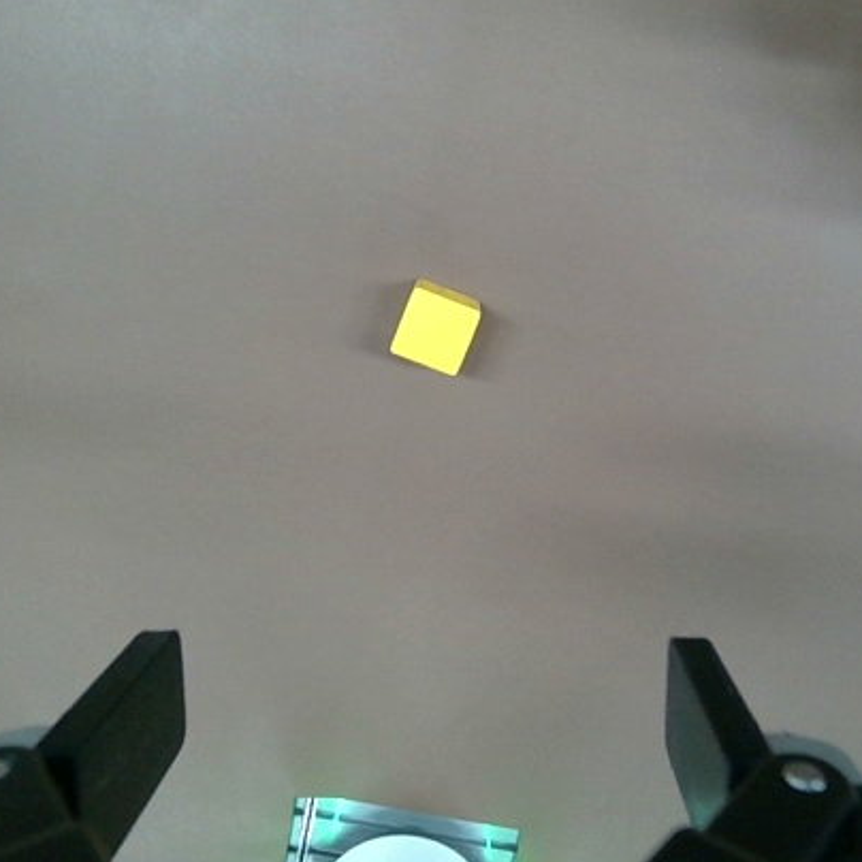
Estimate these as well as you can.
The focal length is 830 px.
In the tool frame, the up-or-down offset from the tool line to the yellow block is 3 cm up.
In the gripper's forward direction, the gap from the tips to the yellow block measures 41 cm.
